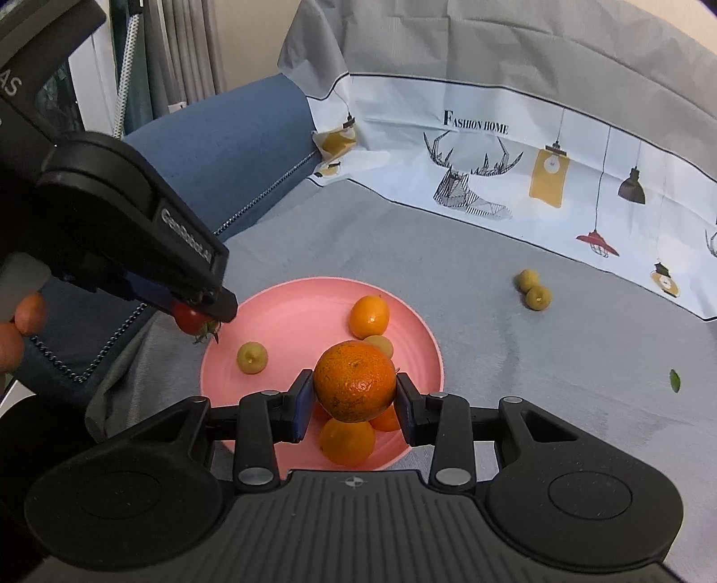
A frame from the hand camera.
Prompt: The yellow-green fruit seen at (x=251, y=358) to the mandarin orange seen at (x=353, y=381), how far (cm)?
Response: 16.7 centimetres

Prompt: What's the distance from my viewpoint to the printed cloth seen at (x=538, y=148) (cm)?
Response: 45.8 centimetres

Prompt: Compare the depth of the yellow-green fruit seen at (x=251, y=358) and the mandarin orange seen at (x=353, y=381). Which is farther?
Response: the yellow-green fruit

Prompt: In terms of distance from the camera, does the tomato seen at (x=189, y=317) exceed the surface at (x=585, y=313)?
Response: no

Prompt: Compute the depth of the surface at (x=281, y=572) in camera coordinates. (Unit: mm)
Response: 35 millimetres

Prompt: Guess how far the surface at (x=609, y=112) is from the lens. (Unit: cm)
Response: 37.4 centimetres

